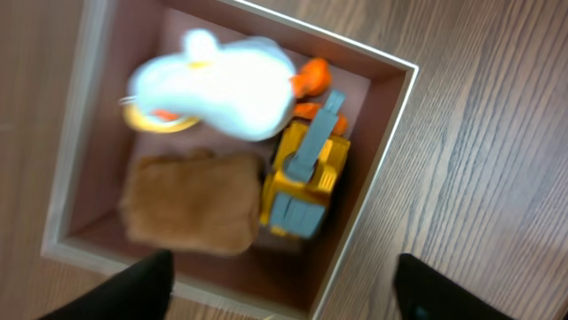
(1) So if I just push forward from here, do I pass within 10 millimeters of the yellow toy vehicle? Answer yes or no.
Solution: No.
(2) How far does the hand have to reach forward to get level with the brown plush?
Solution: 98 millimeters.
(3) Tell me how much farther the gripper must advance to line up with the yellow toy vehicle.
Solution: 105 millimeters.
(4) In the left-right direction, how far is the brown plush from the fingers?
Solution: 67 millimeters left.
